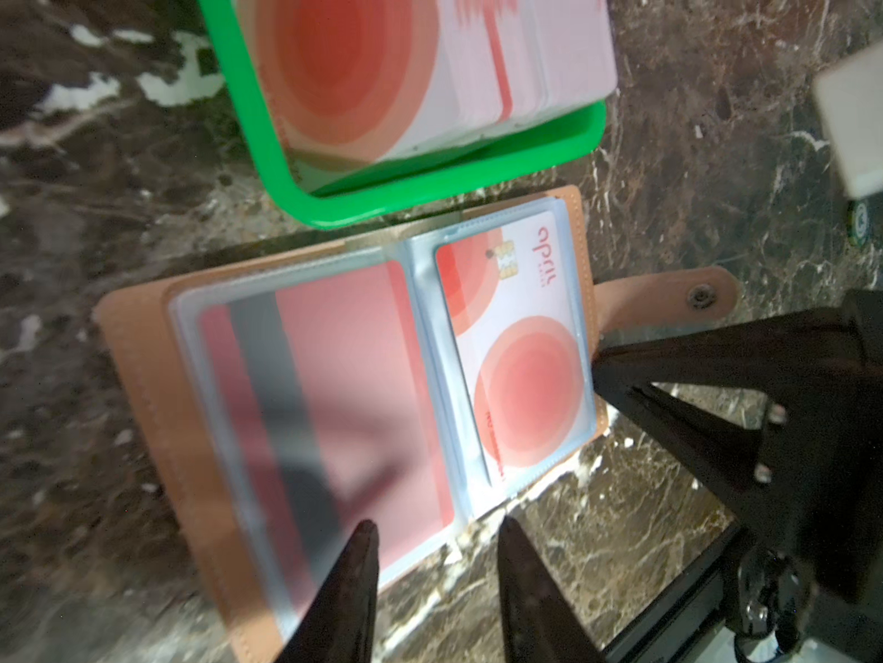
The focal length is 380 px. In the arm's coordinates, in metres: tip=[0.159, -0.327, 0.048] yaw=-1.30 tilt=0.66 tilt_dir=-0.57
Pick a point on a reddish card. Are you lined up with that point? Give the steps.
Reddish card: pixel (351, 393)
Going straight down, the gripper lands at: (395, 497)
Offset right in the image ≈ -0.014 m
Offset up in the image ≈ 0.032 m
Image right, in the arm's axes = (cos(yaw), sin(yaw)) = (cos(-1.30), sin(-1.30)) = (0.267, -0.964)
Image up, in the arm's axes = (-sin(yaw), cos(yaw)) = (0.964, 0.267)
Move = offset right × image right + offset up × image up = -0.014 × (0.267, -0.964) + 0.032 × (0.964, 0.267) = (0.027, 0.022) m
Goal = tip + move = (0.159, -0.327) + (0.027, 0.022) = (0.186, -0.305) m
Length of the move = √(0.027² + 0.022²) = 0.035 m
Lined up (within 0.02 m)? 0.035 ≥ 0.02, so no
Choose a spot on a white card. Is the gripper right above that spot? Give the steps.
White card: pixel (524, 370)
Going straight down, the gripper lands at: (395, 497)
Offset right in the image ≈ 0.051 m
Offset up in the image ≈ 0.034 m
Image right, in the arm's axes = (cos(yaw), sin(yaw)) = (cos(-1.30), sin(-1.30)) = (0.267, -0.964)
Image up, in the arm's axes = (-sin(yaw), cos(yaw)) = (0.964, 0.267)
Move = offset right × image right + offset up × image up = 0.051 × (0.267, -0.964) + 0.034 × (0.964, 0.267) = (0.046, -0.040) m
Goal = tip + move = (0.159, -0.327) + (0.046, -0.040) = (0.205, -0.367) m
Length of the move = √(0.046² + (-0.040)²) = 0.061 m
Lined up (within 0.02 m)? 0.061 ≥ 0.02, so no
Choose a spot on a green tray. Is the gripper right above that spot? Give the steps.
Green tray: pixel (432, 192)
Going straight down, the gripper lands at: (395, 497)
Offset right in the image ≈ -0.004 m
Offset up in the image ≈ 0.079 m
Image right, in the arm's axes = (cos(yaw), sin(yaw)) = (cos(-1.30), sin(-1.30)) = (0.267, -0.964)
Image up, in the arm's axes = (-sin(yaw), cos(yaw)) = (0.964, 0.267)
Move = offset right × image right + offset up × image up = -0.004 × (0.267, -0.964) + 0.079 × (0.964, 0.267) = (0.075, 0.025) m
Goal = tip + move = (0.159, -0.327) + (0.075, 0.025) = (0.234, -0.302) m
Length of the move = √(0.075² + 0.025²) = 0.079 m
Lined up (within 0.02 m)? 0.079 ≥ 0.02, so no
